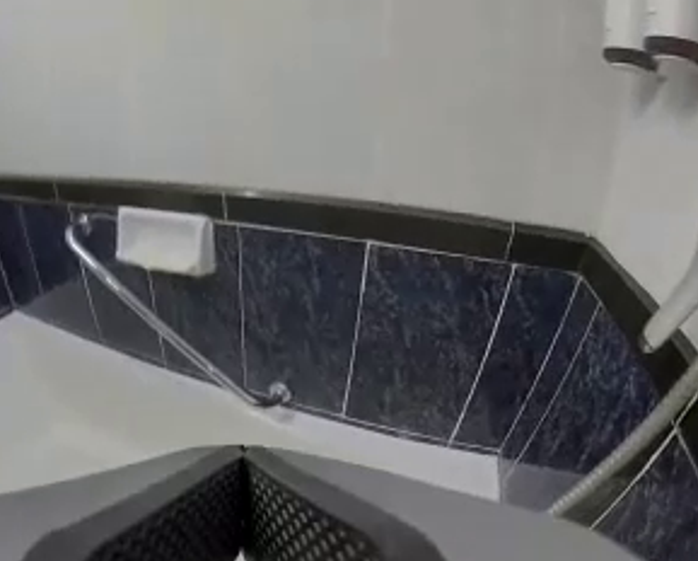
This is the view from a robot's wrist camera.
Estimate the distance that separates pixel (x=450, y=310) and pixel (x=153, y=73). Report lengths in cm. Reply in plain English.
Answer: It comes to 65.5 cm.
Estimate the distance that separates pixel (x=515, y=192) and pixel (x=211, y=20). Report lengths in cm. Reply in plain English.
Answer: It comes to 52.7 cm.
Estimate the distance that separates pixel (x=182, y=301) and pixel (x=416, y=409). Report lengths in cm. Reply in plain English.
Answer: It comes to 53.8 cm.
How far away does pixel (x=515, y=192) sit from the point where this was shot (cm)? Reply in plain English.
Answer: It's 52.2 cm away.
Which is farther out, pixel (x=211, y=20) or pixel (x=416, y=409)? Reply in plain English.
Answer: Pixel (x=416, y=409) is more distant.
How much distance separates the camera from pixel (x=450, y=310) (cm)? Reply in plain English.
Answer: The camera is 62.5 cm from pixel (x=450, y=310).
